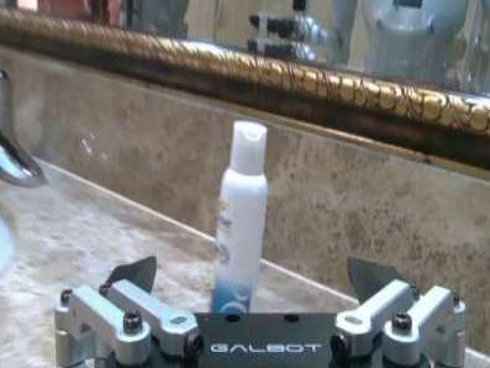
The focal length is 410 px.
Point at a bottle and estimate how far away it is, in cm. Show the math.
Location: (238, 216)
Endpoints: (217, 215), (266, 219)
Apparent size = √((266 − 217)² + (219 − 215)²) = 49 px
Real size ≈ 3.9 cm
Depth = focal length × real size ÷ apparent size = 410 × 3.9 ÷ 49 = 32.6 cm
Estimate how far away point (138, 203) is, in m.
0.56
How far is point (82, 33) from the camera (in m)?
0.58
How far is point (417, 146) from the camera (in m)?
0.39
